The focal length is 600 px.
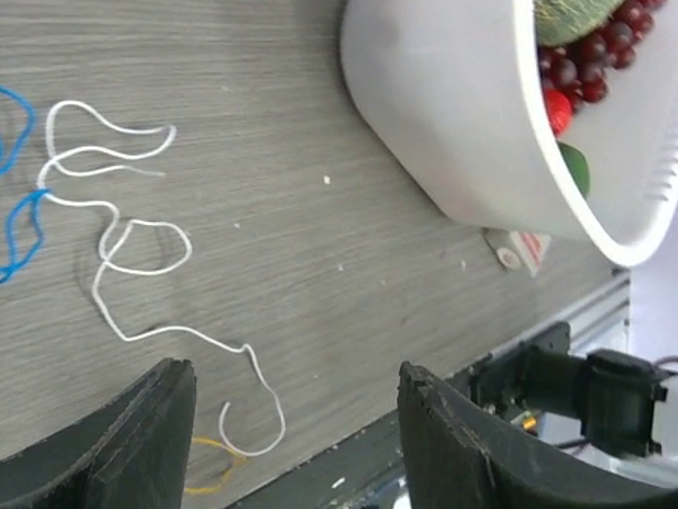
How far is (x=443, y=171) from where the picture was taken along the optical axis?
1.368 ft

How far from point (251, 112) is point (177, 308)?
12.4cm

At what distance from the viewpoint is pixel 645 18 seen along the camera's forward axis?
520mm

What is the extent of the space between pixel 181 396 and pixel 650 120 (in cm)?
48.8

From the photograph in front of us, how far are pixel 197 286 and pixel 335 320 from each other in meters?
0.12

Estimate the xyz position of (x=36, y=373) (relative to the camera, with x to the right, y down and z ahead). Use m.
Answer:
(-0.145, 0.057, 0.272)

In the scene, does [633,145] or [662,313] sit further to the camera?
[662,313]

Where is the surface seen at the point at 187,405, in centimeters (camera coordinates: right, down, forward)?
(-3.6, 3.6, 13.8)

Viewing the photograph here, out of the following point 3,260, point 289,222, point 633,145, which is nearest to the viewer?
point 3,260

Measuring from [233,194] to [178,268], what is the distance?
0.183 ft

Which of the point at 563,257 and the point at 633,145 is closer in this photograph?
the point at 633,145

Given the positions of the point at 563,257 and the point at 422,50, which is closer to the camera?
the point at 422,50

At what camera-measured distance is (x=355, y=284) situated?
43.3 centimetres

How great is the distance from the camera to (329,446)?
42.4 centimetres

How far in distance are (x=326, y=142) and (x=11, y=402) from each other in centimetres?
24.6

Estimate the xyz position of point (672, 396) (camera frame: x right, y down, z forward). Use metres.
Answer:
(0.274, 0.117, 0.490)

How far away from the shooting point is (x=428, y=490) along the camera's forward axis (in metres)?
0.11

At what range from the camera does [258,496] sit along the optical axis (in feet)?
1.24

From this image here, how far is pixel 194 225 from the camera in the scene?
0.33 m

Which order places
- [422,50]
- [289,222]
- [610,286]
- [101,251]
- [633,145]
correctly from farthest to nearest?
[610,286]
[633,145]
[289,222]
[422,50]
[101,251]

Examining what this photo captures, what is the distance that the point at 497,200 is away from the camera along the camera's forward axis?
0.41 metres

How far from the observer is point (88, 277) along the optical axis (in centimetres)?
28.9

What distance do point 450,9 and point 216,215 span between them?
0.17 metres
